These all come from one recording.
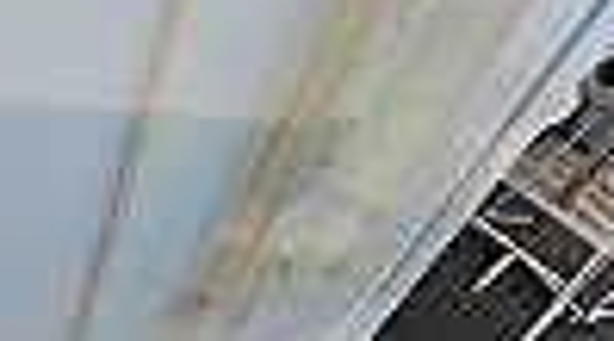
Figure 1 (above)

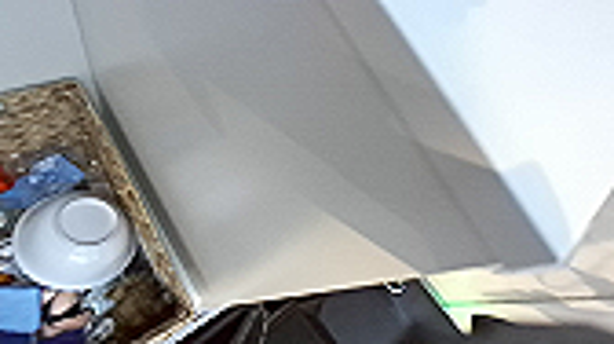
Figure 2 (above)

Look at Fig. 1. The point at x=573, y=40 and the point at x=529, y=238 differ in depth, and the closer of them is the point at x=573, y=40.
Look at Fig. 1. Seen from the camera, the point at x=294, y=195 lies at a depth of 0.2 m.
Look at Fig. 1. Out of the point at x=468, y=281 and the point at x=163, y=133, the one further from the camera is the point at x=468, y=281.
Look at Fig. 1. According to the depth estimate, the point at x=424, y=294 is 1.9 m from the camera.
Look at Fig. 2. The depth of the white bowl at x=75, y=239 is 0.6 m.
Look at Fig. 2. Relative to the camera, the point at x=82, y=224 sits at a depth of 0.6 m.
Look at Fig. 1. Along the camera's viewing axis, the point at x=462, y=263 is 2.2 m out.
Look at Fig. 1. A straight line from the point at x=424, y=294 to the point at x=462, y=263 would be 0.3 m long.
